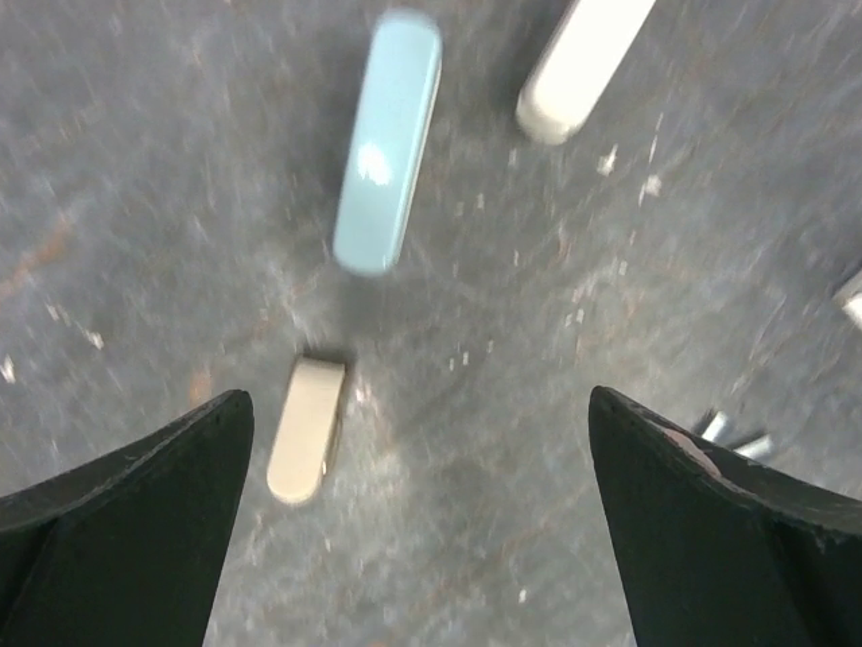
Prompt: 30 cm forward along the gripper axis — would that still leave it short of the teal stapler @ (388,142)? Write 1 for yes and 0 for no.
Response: 0

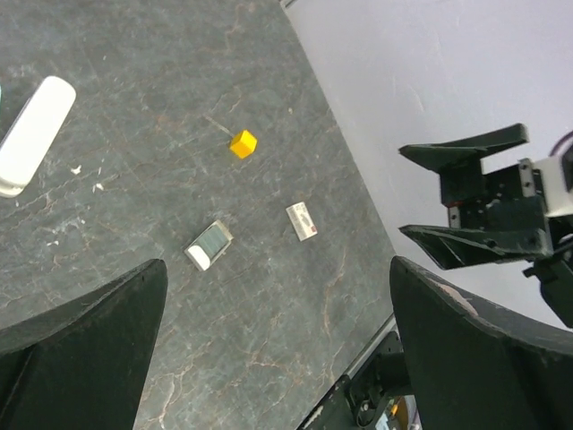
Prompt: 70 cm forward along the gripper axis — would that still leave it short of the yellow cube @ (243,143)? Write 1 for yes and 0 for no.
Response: 0

